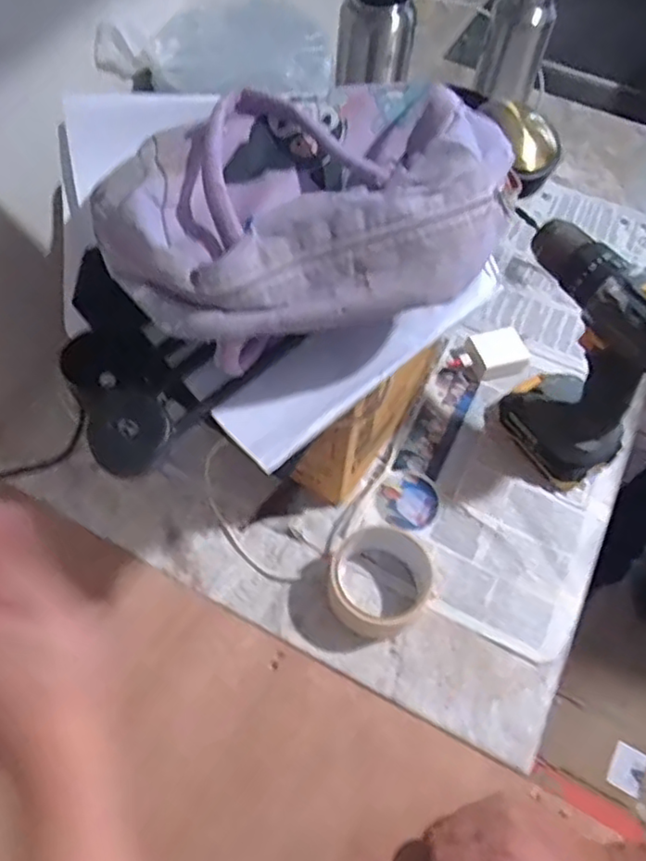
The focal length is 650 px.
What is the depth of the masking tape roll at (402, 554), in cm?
57.9
